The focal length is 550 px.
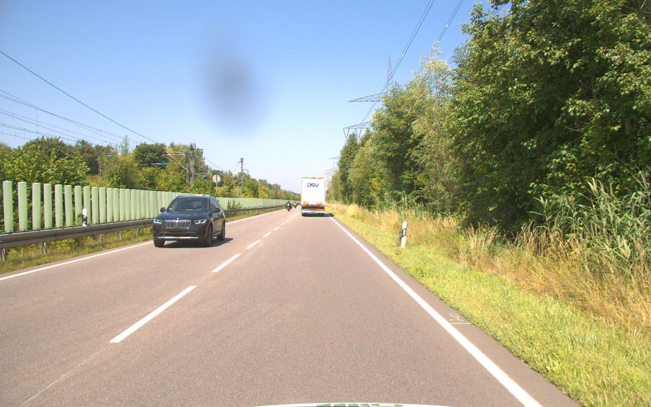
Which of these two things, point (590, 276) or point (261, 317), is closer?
point (261, 317)

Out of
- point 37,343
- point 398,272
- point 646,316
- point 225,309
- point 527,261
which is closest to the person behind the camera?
point 37,343

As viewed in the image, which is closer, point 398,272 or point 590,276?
point 590,276

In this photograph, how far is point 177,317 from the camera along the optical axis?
7.22 meters

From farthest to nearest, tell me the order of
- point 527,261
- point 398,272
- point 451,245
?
point 451,245
point 398,272
point 527,261

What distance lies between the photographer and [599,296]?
7.78m

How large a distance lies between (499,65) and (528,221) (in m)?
4.18

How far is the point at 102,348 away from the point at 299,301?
3.37 metres

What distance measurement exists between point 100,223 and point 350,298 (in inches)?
516

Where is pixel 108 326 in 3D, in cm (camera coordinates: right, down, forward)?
(-273, 148, 674)

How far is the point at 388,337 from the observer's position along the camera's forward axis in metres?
6.30

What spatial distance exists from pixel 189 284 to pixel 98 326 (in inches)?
127

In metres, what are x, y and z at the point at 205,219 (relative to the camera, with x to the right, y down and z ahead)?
(-4.36, 0.64, 19.05)

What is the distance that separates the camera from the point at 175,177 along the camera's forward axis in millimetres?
38623

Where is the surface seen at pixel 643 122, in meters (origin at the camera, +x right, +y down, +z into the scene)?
(6.16, -1.45, 10.78)

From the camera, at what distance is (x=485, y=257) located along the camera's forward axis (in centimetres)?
1312

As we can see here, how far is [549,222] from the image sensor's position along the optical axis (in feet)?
49.4

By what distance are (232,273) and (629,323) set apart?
24.6 feet

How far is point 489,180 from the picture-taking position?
1938cm

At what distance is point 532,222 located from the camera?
54.7 feet

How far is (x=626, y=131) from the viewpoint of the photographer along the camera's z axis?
12028 millimetres

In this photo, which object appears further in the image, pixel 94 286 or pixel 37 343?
pixel 94 286

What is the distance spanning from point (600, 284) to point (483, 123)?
29.5 feet
